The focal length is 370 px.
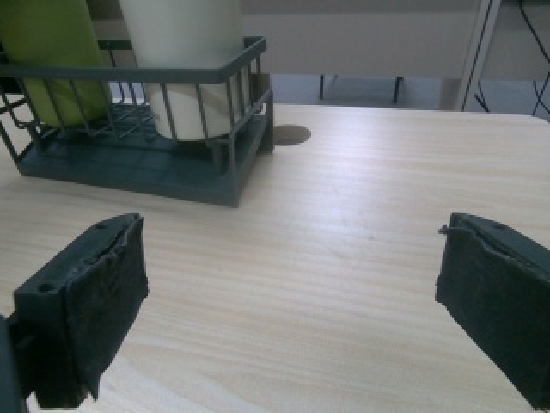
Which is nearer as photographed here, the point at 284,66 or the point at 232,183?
the point at 232,183

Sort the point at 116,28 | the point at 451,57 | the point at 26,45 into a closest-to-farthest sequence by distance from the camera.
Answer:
the point at 26,45 < the point at 451,57 < the point at 116,28

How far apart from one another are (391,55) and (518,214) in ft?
4.44

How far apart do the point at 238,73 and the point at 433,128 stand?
0.744 feet

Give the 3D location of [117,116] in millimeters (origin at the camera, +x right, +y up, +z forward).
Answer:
(-155, 89, 359)

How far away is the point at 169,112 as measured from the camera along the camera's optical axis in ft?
0.85

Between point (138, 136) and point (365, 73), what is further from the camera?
point (365, 73)

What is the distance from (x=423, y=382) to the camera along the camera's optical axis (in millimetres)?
173

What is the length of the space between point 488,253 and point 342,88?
2.40m

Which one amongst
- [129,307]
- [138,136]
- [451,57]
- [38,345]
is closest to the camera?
[38,345]

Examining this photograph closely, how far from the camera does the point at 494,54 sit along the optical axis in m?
1.36

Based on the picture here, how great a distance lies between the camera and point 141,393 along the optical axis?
171 mm

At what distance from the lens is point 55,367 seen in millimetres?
62

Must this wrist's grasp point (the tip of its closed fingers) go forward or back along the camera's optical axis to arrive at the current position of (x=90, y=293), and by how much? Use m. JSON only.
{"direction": "back", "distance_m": 0.046}

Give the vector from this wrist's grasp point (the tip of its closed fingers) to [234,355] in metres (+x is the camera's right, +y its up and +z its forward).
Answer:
(-0.024, -0.068, 0.073)

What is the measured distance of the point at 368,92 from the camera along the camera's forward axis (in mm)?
2280

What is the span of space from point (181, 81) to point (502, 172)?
0.866 feet

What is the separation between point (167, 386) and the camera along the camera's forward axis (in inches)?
6.83

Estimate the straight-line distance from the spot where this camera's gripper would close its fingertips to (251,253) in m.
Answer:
0.14

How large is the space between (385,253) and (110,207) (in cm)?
21.3

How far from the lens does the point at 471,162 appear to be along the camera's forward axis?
330mm

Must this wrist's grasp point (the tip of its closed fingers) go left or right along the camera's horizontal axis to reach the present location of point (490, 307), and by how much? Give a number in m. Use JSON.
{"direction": "right", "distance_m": 0.043}

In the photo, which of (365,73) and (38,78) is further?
(365,73)

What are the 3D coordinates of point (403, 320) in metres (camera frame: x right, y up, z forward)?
(0.067, -0.060, 0.200)

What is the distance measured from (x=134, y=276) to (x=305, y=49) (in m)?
1.59

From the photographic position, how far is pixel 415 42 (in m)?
1.41

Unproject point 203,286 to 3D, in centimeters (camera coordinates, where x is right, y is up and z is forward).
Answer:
(-4.3, -4.8, 22.4)
